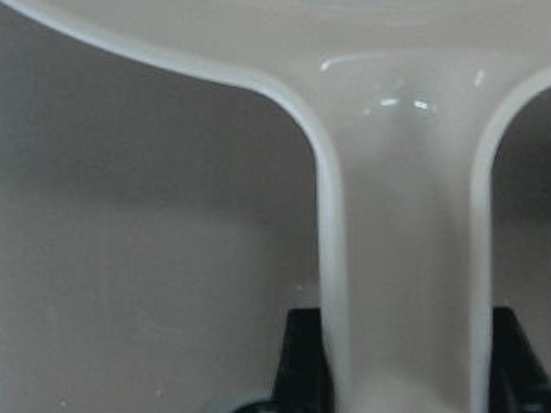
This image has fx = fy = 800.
| nearer the camera, the point at (329, 316) or the point at (194, 259) | point at (329, 316) |
| nearer the camera, the point at (490, 330) or the point at (136, 192) | point at (490, 330) |
| nearer the camera, the point at (131, 340) or the point at (330, 84) | point at (330, 84) |
